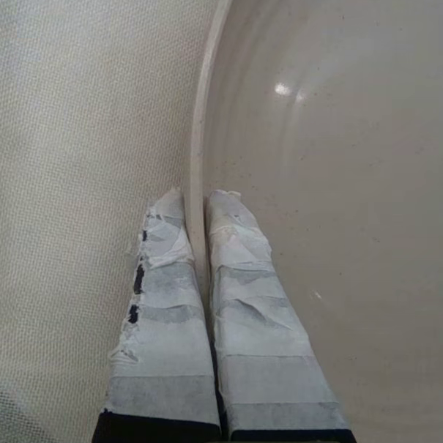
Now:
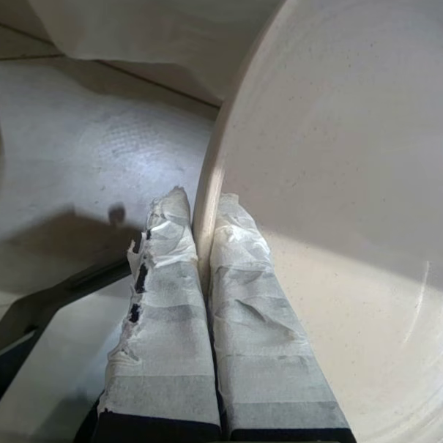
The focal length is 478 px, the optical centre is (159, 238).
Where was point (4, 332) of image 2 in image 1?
out of view
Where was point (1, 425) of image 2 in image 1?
out of view
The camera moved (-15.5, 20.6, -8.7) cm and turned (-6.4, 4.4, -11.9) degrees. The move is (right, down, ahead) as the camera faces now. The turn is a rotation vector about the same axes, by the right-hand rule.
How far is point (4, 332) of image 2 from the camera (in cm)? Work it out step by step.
In image 1: out of view, so can't triangulate
Depth ≈ 54.3 cm
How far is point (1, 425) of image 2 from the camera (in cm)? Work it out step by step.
In image 1: out of view, so can't triangulate
Depth ≈ 46.1 cm
